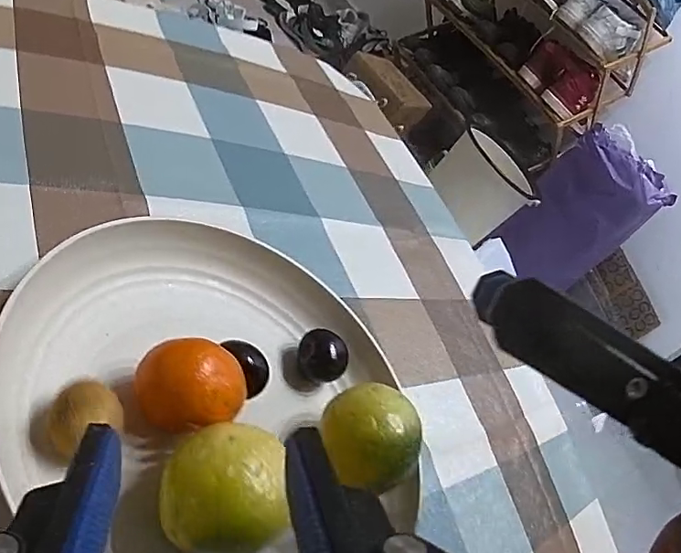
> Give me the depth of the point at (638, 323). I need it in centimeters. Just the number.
176.8
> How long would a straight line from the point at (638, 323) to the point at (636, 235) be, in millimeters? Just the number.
299
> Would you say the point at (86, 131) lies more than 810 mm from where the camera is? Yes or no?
no
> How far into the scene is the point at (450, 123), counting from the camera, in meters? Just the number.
1.947
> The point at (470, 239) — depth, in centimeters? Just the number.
175.2
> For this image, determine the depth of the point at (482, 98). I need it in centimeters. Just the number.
201.2
